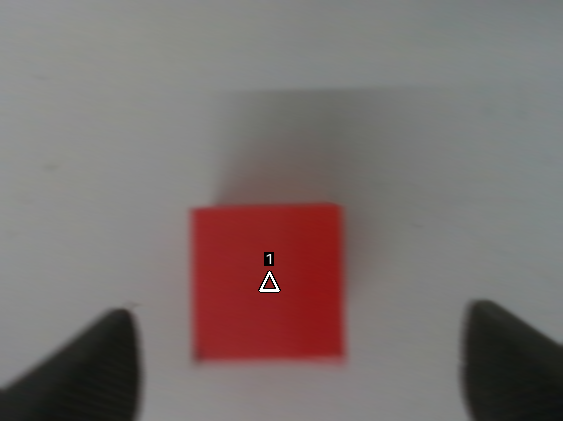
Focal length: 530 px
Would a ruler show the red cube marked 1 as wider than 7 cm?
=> No
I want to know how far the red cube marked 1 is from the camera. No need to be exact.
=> Around 18 cm
